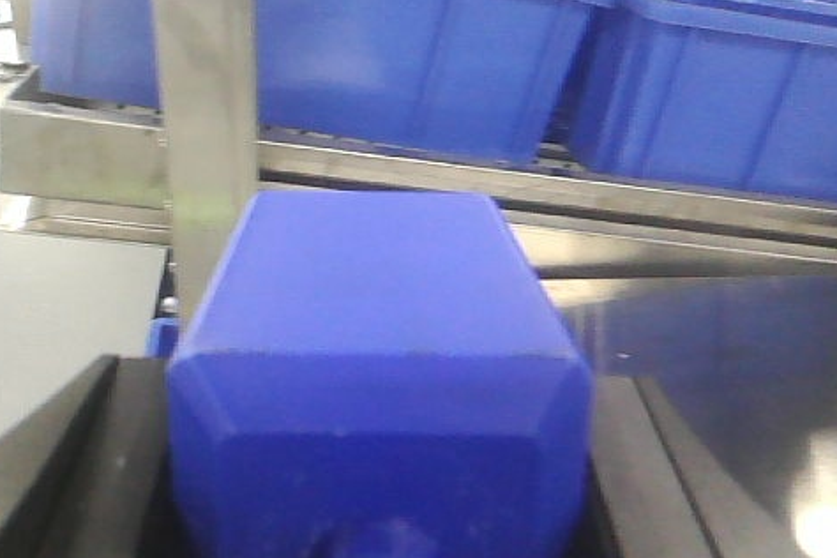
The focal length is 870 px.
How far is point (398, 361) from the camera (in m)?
0.081
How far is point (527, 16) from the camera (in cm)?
73.3
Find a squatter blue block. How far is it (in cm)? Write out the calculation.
Position in the image: (371, 384)
Edge pixels: (170, 438), (588, 450)
Apparent size = sqrt((588 - 170)^2 + (450 - 438)^2) = 418 px
Physical size ≈ 4.1 cm
Depth = focal length * physical size / apparent size = 870 * 4.1 / 418 = 8.5 cm
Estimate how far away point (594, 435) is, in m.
0.096
